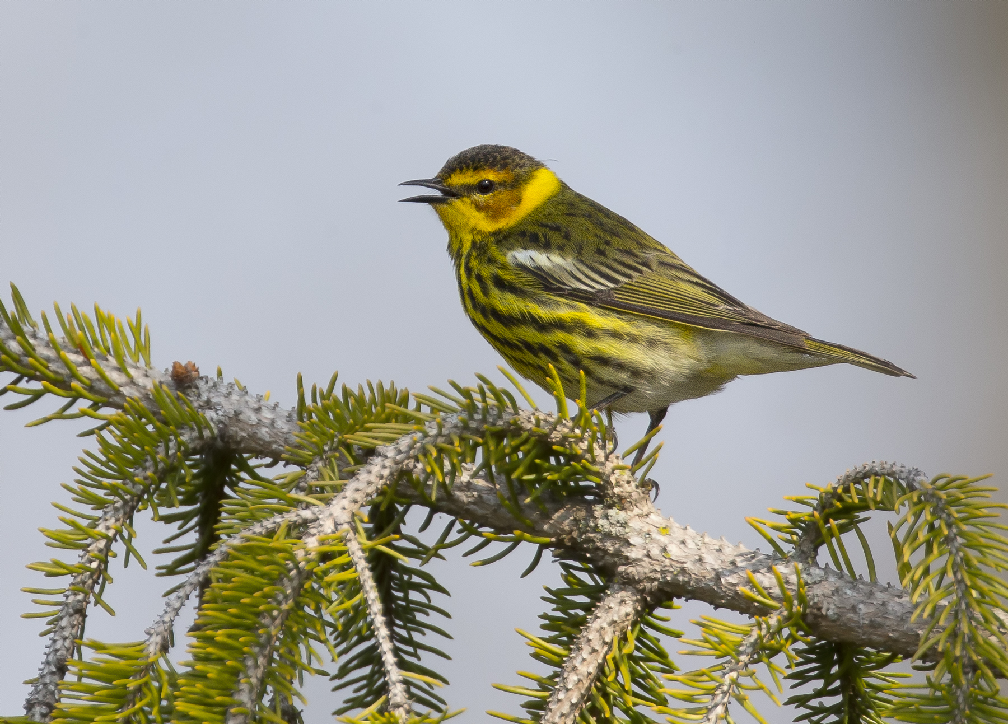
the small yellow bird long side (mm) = 121
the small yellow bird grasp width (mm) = 40
